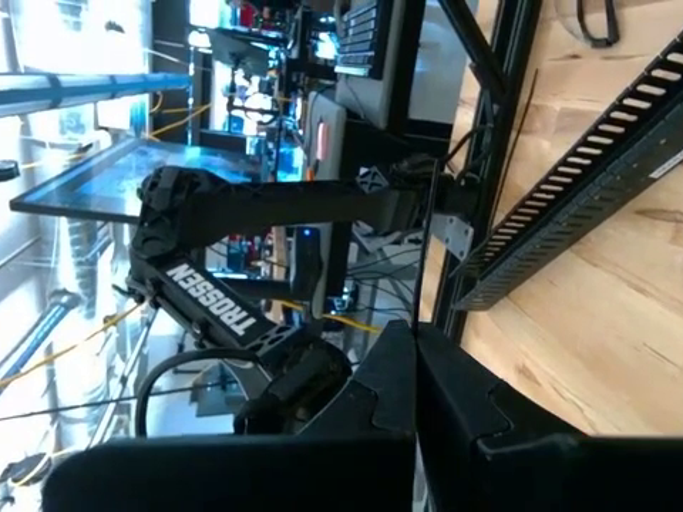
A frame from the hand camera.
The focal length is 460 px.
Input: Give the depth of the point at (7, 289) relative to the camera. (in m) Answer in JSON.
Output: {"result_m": 4.022}
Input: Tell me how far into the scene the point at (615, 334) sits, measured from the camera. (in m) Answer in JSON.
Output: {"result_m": 0.373}
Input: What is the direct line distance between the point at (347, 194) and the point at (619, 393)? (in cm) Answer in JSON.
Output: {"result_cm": 33.4}
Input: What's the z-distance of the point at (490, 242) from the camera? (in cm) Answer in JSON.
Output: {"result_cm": 52.3}
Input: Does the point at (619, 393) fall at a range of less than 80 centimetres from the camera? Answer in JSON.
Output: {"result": true}
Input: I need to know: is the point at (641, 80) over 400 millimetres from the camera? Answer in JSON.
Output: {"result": false}
